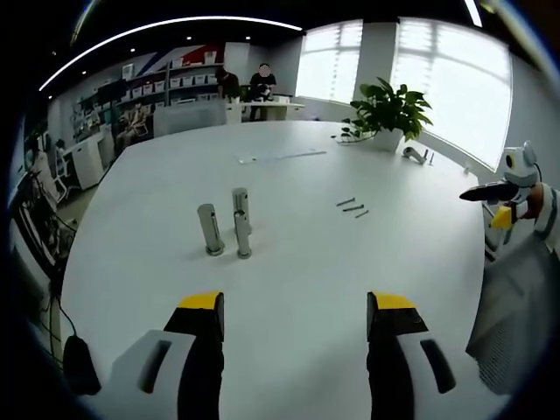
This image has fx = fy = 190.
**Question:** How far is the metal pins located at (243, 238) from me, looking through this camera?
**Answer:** Depth: 8.1 in.

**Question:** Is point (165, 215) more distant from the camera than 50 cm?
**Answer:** No

